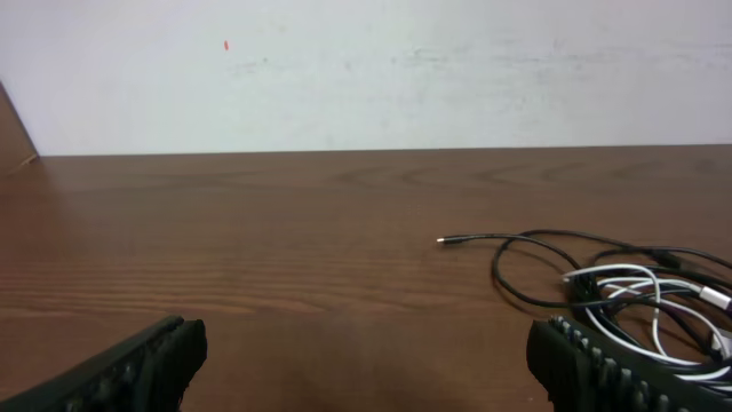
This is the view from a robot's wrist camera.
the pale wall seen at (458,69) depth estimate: 55.1 centimetres.
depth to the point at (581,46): 53.7 centimetres.
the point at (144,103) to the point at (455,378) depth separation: 31.1 centimetres.
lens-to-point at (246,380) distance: 26.7 centimetres.
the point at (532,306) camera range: 32.3 centimetres.
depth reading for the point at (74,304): 33.2 centimetres.
